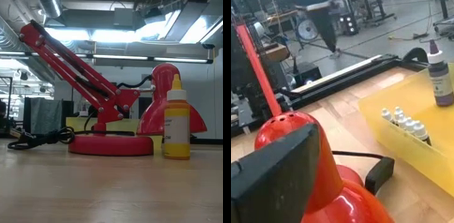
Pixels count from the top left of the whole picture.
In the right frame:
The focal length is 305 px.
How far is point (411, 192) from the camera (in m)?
0.363
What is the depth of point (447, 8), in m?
4.118
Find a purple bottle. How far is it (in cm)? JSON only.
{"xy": [440, 74], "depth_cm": 51.9}
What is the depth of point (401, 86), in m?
0.529
